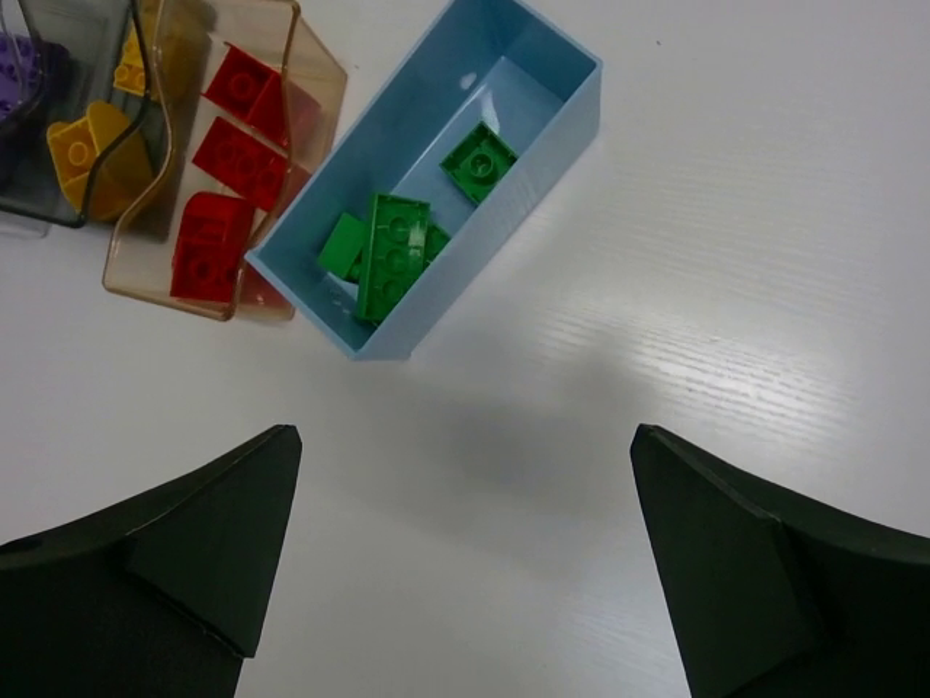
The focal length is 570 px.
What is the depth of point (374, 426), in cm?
33.1
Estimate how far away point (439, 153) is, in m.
0.32
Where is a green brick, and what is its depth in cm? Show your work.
Location: (340, 255)
Edge pixels: (335, 273), (361, 220)
Size in pixels = sqrt((361 - 335)**2 + (273 - 220)**2) = 59 px
Real size ~ 3.1 cm
Depth = focal length * real size / size in pixels = 570 * 3.1 / 59 = 29.9 cm
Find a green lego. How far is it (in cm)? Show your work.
Location: (483, 159)
Edge pixels: (458, 184), (502, 140)
Size in pixels = sqrt((502 - 458)**2 + (184 - 140)**2) = 62 px
Real size ~ 3.2 cm
Depth = focal length * real size / size in pixels = 570 * 3.2 / 62 = 29.4 cm
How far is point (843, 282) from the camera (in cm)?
28.0
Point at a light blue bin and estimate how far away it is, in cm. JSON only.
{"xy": [488, 61], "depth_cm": 30.7}
